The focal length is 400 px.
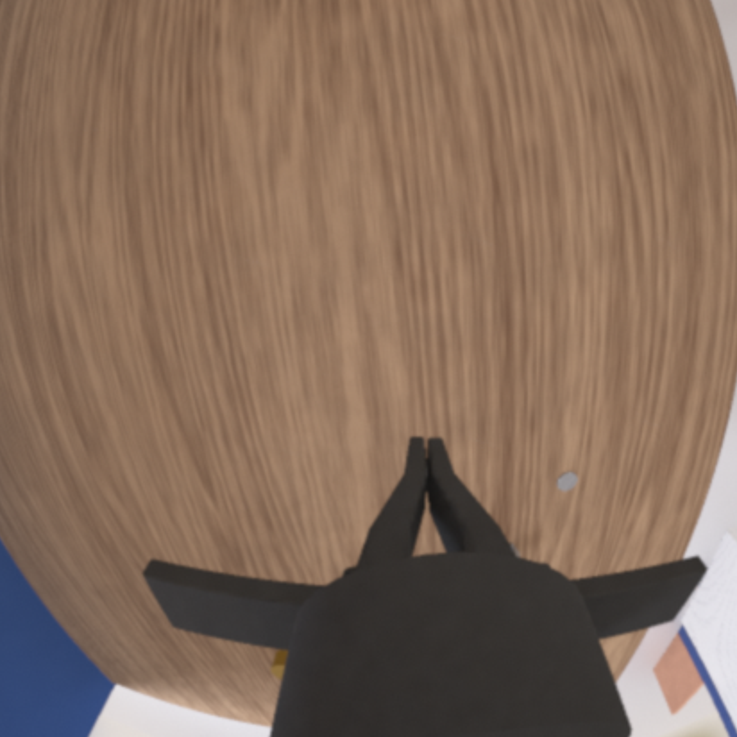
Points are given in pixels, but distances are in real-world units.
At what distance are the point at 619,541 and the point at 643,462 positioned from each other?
0.321 feet

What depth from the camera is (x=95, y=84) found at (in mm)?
235

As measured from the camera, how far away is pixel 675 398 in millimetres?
271

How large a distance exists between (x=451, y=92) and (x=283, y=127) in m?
0.12

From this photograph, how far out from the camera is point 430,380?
29.0 cm

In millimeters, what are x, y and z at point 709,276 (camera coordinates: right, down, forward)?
(279, -80, 235)

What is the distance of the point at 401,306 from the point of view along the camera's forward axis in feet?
0.90

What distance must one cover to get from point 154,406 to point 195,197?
18.4 centimetres

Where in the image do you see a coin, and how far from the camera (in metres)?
[567, 482], 0.303 metres

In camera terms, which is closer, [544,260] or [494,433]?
[544,260]

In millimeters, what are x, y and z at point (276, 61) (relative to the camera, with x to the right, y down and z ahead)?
(-72, -225, 226)

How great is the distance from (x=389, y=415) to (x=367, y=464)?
48mm

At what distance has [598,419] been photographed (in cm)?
28.5

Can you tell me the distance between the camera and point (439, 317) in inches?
10.81

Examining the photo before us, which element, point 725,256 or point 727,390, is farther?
point 727,390

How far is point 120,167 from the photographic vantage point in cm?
25.9

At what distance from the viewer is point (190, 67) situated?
0.754 feet
